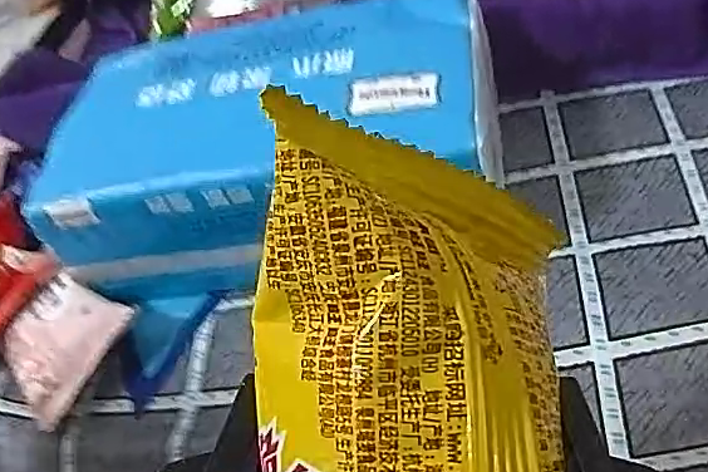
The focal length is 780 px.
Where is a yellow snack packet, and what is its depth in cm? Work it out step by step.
Pixel: (406, 368)
Edge pixels: (257, 412), (559, 416)
Size in pixels = √((559 - 257)² + (416 - 412)²) = 302 px
True size ≈ 3.6 cm
Depth = focal length · true size / size in pixels = 780 · 3.6 / 302 = 9.3 cm
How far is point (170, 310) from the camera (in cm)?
26.2
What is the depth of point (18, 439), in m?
0.233
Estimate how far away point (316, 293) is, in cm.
9.0
